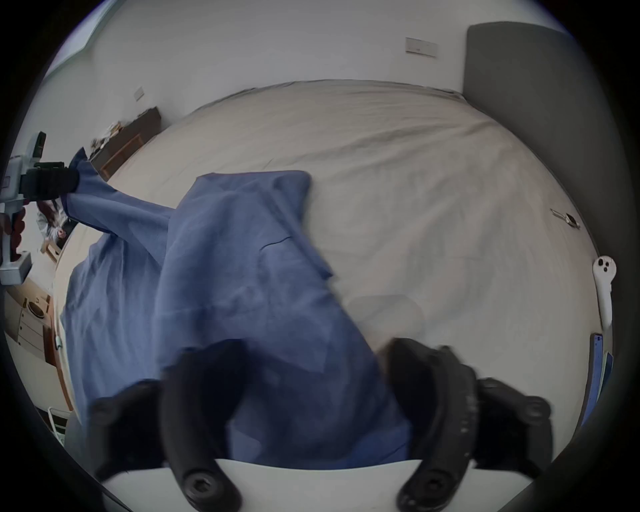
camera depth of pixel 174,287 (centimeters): 9
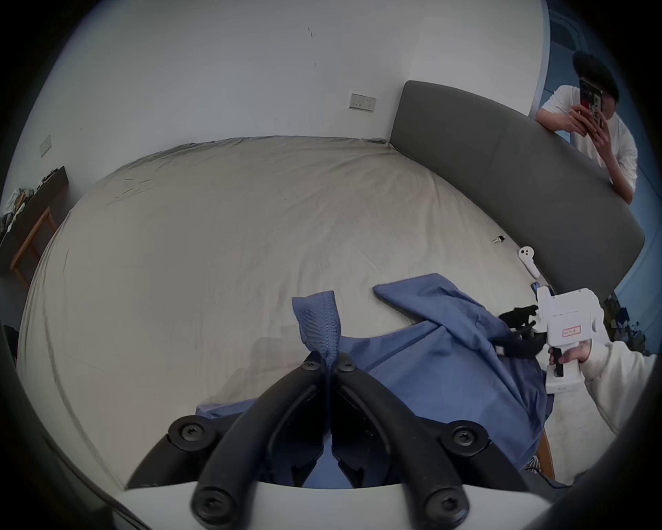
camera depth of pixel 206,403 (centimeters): 17
